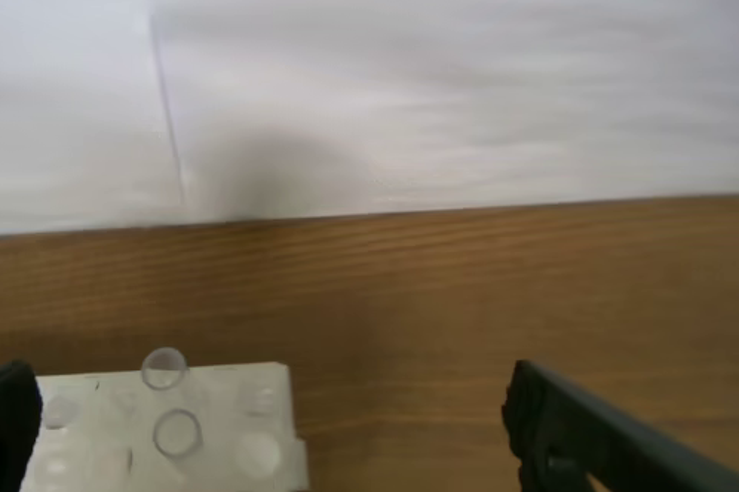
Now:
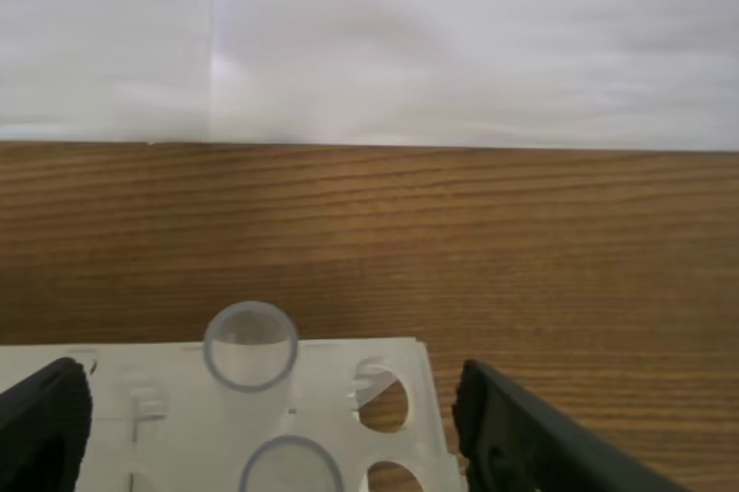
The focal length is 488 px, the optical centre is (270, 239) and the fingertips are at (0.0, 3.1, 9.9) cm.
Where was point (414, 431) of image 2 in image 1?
[274, 416]
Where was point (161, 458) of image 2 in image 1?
[138, 436]
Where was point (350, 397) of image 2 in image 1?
[242, 399]
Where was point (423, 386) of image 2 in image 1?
[282, 391]
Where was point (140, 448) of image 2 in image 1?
[130, 431]
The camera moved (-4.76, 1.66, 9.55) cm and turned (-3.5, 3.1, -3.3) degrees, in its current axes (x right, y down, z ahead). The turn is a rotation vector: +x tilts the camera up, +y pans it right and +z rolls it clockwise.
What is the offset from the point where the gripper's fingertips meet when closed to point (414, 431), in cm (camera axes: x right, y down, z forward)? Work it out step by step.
In image 1: (274, 416)
Lens distortion: small
With the camera's turn undone = (274, 416) rotated by (3.5, -3.1, 3.3) degrees = (239, 382)
Shift in x = 239 - 414 = -175 px
Pixels from centre = 239 - 270 = -31 px
Depth = (focal length * move right - pixels from centre * move ahead) / shift = (488 * (-4.76) - (-31) * 9.55) / (-175) = (-2322.88 - (-296.05)) / (-175) = -2026.83 / (-175) = 11.6 cm
Right of the camera = (x - centre x) * depth / focal length = (414 - 270) * 11.6 / 488 = 3.4 cm
Down from the camera = (y - centre y) * depth / focal length = (431 - 239) * 11.6 / 488 = 4.6 cm
Offset = (right, down, depth) - fingertips = (3.4, 4.6, 11.6) - (0.0, 3.1, 9.9) = (3.4, 1.5, 1.7) cm
Is that point where the fingertips would close? no
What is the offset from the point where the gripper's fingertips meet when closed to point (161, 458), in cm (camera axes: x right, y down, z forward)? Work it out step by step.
In image 1: (138, 436)
Lens distortion: small
With the camera's turn undone = (138, 436) rotated by (3.5, -3.1, 3.3) degrees = (102, 397)
Shift in y = 397 - 458 = -61 px
Pixels from centre = 397 - 239 = 158 px
Depth = (focal length * move down - pixels from centre * move ahead) / shift = (488 * 1.66 - 158 * 9.55) / (-61) = (810.08 - 1508.9) / (-61) = -698.82 / (-61) = 11.5 cm
Right of the camera = (x - centre x) * depth / focal length = (161 - 270) * 11.5 / 488 = -2.6 cm
Down from the camera = (y - centre y) * depth / focal length = (458 - 239) * 11.5 / 488 = 5.2 cm
Offset = (right, down, depth) - fingertips = (-2.6, 5.2, 11.5) - (0.0, 3.1, 9.9) = (-2.6, 2.1, 1.6) cm
Is that point where the fingertips would close? no
